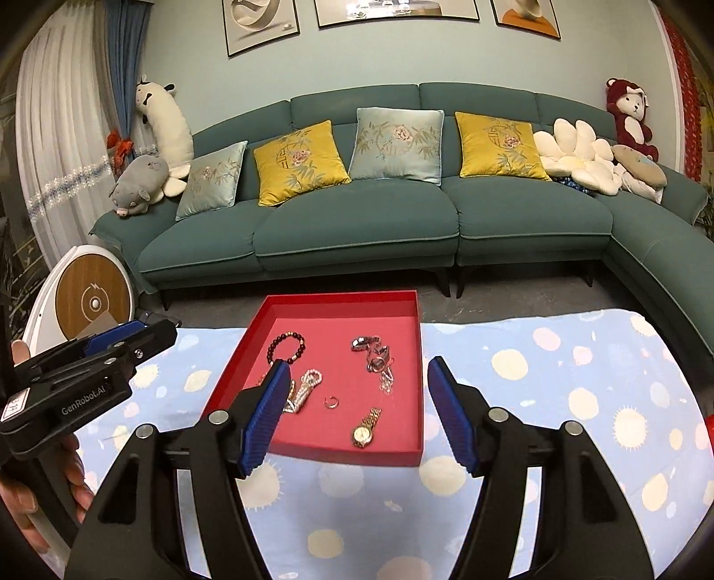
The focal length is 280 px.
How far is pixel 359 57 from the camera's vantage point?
3.716 feet

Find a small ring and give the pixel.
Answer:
[330, 402]

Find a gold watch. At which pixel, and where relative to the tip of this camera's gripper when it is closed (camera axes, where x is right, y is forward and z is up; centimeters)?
(365, 427), offset (0.8, 13.5, -10.9)

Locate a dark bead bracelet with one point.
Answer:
(288, 346)

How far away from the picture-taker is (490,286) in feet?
3.492

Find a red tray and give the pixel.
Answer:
(416,358)

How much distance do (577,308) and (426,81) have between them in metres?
1.373

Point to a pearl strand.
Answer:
[308, 388]

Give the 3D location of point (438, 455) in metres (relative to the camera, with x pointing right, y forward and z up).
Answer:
(0.084, 0.236, -0.170)

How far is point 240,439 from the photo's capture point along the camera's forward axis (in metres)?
0.064

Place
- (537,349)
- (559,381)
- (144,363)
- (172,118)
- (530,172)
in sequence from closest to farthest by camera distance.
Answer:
(559,381) → (537,349) → (144,363) → (530,172) → (172,118)

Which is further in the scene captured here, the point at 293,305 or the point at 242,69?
the point at 242,69

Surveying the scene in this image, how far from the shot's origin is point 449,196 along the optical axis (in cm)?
92.3

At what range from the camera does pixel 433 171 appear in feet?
3.524

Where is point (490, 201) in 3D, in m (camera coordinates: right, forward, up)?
(0.459, 0.833, 0.302)

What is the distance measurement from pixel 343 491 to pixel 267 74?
1.862 meters

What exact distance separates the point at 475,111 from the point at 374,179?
2.290ft

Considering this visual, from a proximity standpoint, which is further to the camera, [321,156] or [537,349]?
[321,156]

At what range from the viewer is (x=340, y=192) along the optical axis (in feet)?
3.446

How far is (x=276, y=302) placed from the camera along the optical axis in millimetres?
438

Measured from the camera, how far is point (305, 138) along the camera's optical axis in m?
1.160

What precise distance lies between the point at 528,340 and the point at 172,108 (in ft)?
7.193
